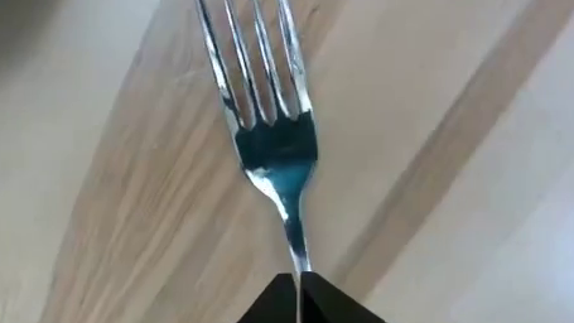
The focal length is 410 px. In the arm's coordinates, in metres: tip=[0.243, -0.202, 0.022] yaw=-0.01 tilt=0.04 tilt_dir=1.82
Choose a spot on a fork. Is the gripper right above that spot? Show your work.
Fork: pixel (266, 115)
Going straight down, the gripper lands at: (289, 258)
Offset right in the picture: about -0.007 m
Offset up in the picture: about 0.044 m
Picture right, in the arm's axes = (cos(yaw), sin(yaw)) = (cos(-0.01), sin(-0.01)) = (1.000, -0.010)
Picture up, in the arm's axes = (-sin(yaw), cos(yaw)) = (0.010, 1.000)
Move = offset right * picture right + offset up * picture up = -0.007 * (1.000, -0.010) + 0.044 * (0.010, 1.000) = (-0.007, 0.044) m
Goal = tip + move = (0.243, -0.202) + (-0.007, 0.044) = (0.236, -0.158) m
Length of the move = sqrt((-0.007)^2 + 0.044^2) = 0.045 m
Lined up (within 0.02 m)? 0.045 >= 0.02, so no
